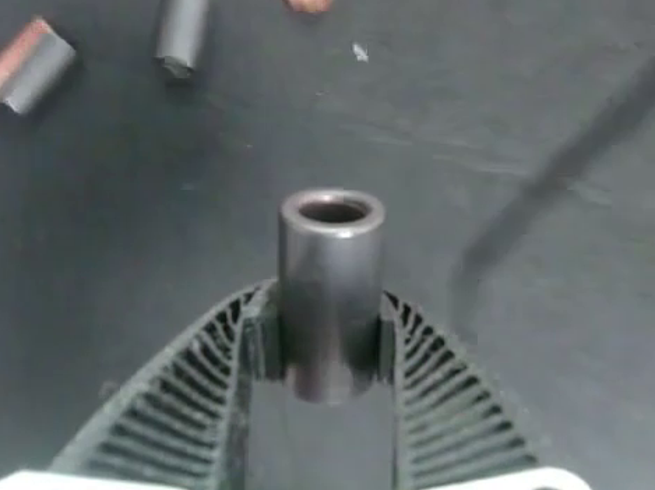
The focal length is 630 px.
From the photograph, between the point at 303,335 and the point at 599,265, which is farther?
the point at 599,265

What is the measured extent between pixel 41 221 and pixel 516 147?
0.195 metres

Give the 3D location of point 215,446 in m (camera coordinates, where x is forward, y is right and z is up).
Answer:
(0.090, -0.015, -0.028)

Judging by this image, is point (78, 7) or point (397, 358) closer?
point (397, 358)

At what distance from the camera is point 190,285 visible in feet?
0.833

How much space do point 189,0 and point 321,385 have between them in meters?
0.196

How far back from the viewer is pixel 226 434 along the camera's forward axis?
0.092 m

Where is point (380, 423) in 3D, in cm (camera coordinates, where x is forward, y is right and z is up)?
(23.8, 2.0, -6.7)

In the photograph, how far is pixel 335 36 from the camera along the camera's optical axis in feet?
0.866

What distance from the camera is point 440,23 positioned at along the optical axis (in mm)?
262

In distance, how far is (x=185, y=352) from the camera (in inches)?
4.28

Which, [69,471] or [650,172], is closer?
[69,471]

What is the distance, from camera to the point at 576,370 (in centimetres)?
23.8

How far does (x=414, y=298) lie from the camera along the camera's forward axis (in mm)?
246

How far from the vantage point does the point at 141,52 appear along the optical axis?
27.0cm

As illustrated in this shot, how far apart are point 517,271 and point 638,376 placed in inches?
2.32

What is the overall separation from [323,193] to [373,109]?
144 millimetres
